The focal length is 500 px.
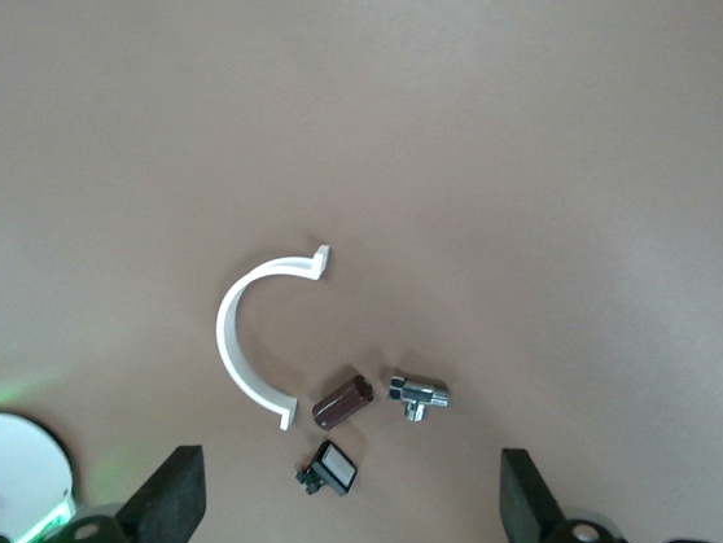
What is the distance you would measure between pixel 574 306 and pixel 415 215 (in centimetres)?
16.3

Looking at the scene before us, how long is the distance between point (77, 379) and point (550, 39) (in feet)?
1.972

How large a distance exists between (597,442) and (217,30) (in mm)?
513

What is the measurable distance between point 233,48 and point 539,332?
0.367m

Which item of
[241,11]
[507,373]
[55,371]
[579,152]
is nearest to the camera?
[579,152]

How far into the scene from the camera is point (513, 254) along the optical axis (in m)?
0.436

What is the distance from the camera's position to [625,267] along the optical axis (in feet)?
1.371

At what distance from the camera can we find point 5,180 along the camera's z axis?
20.84 inches

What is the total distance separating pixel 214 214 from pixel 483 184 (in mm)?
254

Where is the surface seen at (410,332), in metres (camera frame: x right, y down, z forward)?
(0.047, 0.059, 0.481)

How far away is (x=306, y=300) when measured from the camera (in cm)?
49.5

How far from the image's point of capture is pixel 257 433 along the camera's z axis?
55.9 cm

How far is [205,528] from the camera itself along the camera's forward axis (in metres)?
0.623

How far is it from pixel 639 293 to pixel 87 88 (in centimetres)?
53.2

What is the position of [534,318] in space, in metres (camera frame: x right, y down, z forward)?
(0.158, 0.043, 0.449)

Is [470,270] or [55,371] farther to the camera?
[55,371]

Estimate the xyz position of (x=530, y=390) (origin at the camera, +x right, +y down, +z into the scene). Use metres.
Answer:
(0.163, 0.115, 0.471)

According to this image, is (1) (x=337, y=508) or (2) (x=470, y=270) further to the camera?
(1) (x=337, y=508)

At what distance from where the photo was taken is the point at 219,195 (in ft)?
1.580

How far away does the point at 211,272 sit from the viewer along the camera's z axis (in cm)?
50.9

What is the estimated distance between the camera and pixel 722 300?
40.8cm

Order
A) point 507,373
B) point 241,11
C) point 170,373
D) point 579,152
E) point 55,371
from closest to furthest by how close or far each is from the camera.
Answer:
point 579,152 < point 241,11 < point 507,373 < point 170,373 < point 55,371

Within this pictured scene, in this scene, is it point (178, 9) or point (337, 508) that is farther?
point (337, 508)
